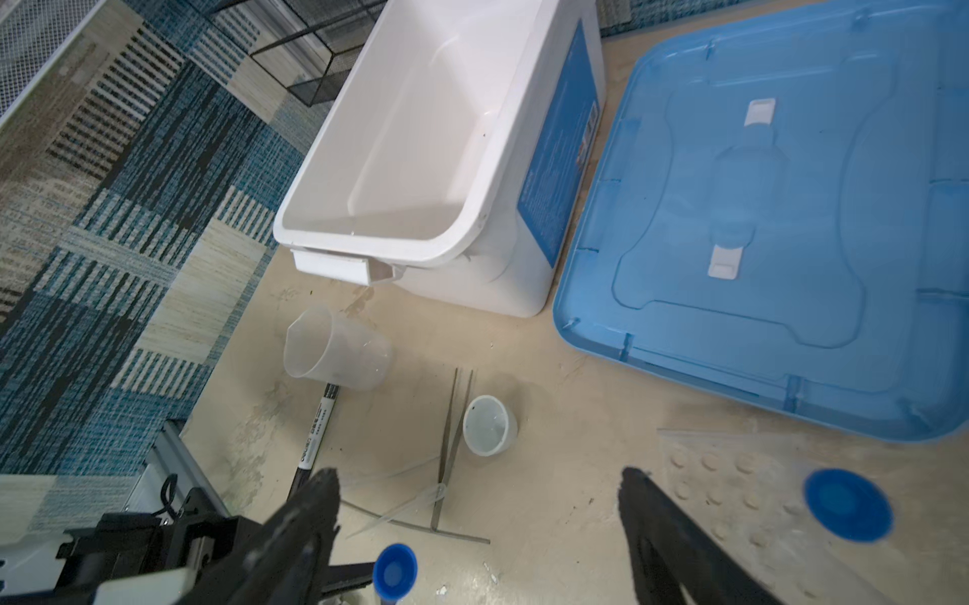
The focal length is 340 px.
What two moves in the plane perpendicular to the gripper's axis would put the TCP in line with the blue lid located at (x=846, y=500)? Shift 8.3 inches right and 3.8 inches down.
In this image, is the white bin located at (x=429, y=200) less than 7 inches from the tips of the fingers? No
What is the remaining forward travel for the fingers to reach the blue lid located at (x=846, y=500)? Close to 2.4 inches.
